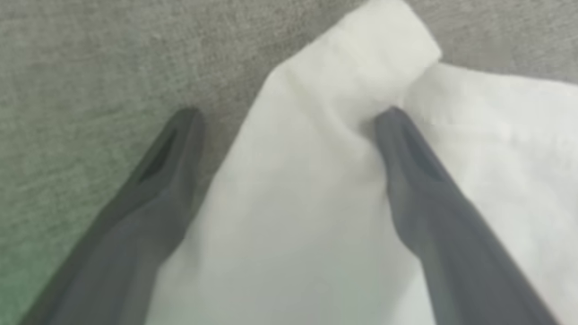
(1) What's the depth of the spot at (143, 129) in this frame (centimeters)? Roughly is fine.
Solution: 9 centimeters.
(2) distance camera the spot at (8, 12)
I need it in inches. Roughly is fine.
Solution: Roughly 3 inches.
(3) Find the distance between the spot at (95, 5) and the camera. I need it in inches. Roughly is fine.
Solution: It's 3 inches away.
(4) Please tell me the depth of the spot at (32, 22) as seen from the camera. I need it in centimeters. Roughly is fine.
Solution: Roughly 9 centimeters.
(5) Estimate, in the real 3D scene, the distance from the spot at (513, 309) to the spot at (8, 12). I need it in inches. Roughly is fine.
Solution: Roughly 4 inches.
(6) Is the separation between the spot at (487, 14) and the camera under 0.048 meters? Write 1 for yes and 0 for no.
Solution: 0
